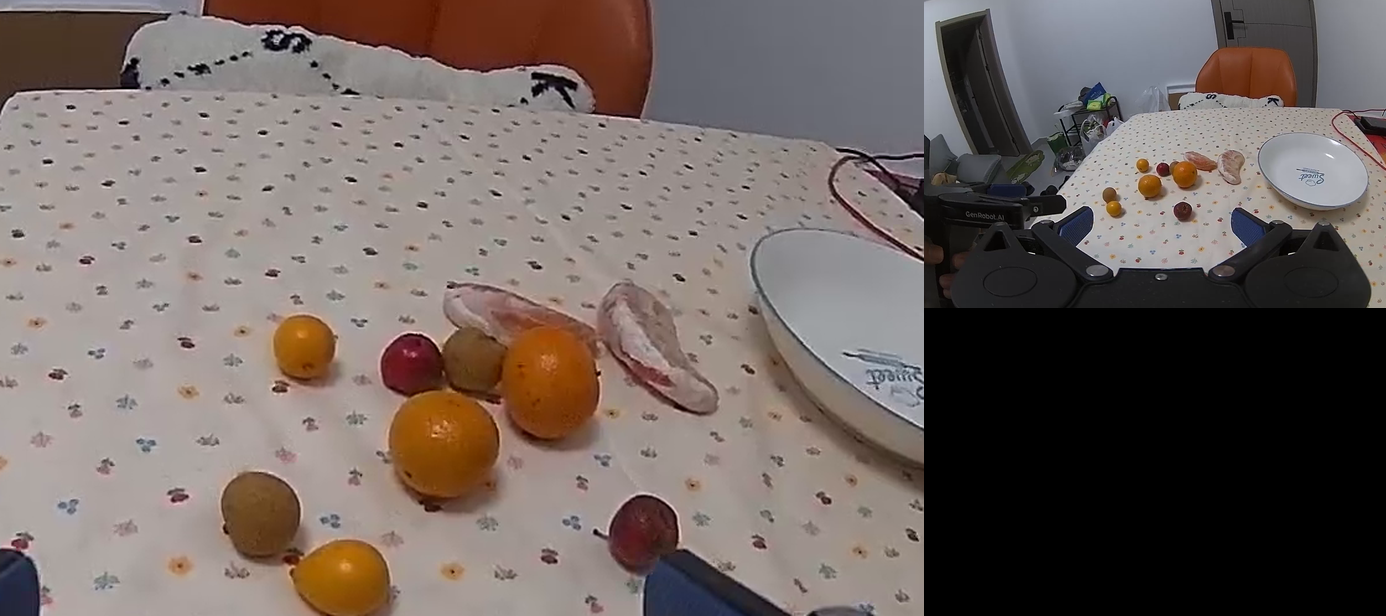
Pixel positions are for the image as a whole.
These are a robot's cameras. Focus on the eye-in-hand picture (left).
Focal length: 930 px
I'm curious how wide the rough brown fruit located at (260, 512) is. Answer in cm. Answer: Probably around 2.5 cm.
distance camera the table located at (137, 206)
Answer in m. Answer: 0.477 m, roughly.
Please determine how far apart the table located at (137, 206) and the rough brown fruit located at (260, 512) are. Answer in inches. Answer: ~9.5 in
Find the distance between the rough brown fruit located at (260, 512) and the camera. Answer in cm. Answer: 28.8 cm from the camera.
